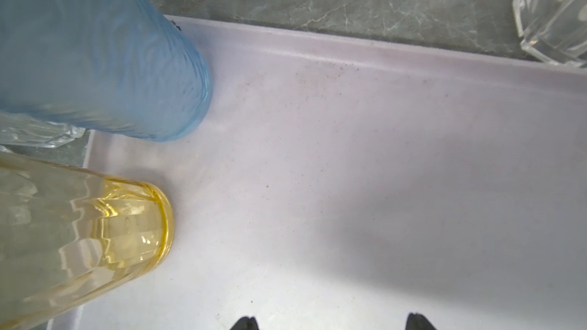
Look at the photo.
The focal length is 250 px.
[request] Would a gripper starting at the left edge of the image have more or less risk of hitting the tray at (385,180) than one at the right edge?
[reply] Less.
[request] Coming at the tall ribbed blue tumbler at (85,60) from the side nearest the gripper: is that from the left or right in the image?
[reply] Right.
